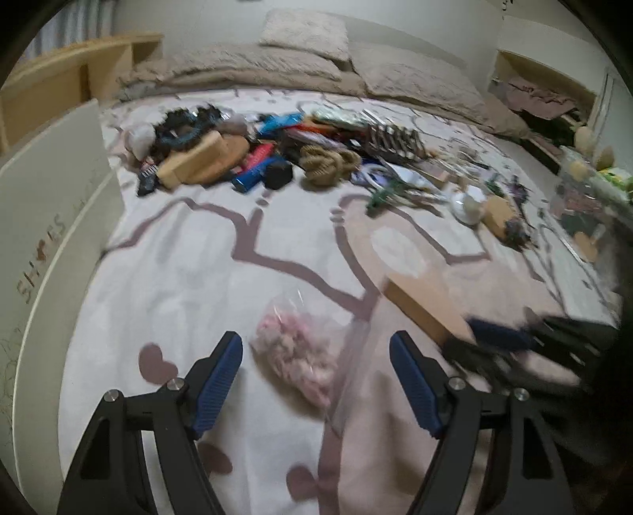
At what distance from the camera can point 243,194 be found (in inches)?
9.40

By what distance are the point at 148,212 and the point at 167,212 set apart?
2.5 cm

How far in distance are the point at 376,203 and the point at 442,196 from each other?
93mm

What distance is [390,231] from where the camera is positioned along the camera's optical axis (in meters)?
0.226

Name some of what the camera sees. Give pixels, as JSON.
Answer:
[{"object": "white shoe box", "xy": [52, 221]}]

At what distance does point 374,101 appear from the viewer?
674 millimetres

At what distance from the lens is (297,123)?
33.2 centimetres

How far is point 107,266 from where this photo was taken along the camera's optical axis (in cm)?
14.7

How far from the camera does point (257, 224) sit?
0.209m

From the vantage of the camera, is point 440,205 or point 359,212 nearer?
point 359,212

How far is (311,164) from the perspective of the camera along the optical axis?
24.3 cm

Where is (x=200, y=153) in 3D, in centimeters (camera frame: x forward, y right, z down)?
(23.3, -13.0, -13.5)

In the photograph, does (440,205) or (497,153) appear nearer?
(440,205)

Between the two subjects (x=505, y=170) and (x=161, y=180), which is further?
(x=505, y=170)

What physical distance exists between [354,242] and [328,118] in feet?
0.826

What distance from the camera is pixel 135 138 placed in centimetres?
22.8

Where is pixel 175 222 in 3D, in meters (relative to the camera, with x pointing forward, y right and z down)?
(0.193, -0.126, -0.045)

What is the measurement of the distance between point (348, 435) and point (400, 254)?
0.154 meters
